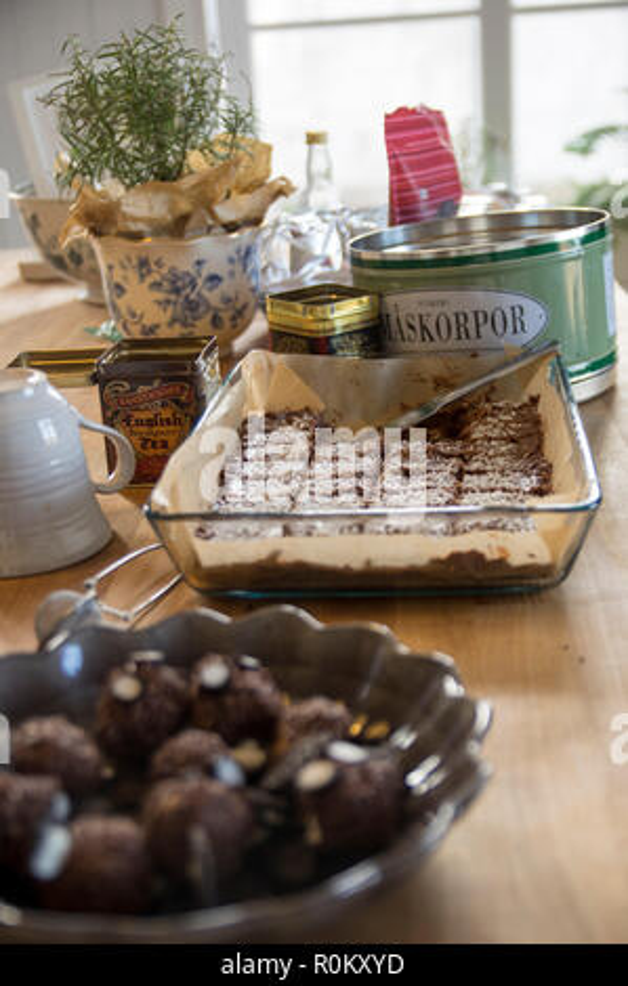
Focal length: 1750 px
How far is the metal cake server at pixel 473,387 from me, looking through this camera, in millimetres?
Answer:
1143 mm
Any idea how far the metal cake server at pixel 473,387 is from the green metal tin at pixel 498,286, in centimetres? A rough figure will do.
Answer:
10 cm
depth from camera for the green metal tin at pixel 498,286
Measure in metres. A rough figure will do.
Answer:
1.20 m
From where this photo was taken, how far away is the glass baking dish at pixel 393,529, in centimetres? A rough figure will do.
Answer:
96 cm
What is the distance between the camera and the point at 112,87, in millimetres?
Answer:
1297 mm
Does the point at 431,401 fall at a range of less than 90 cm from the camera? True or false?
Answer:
false
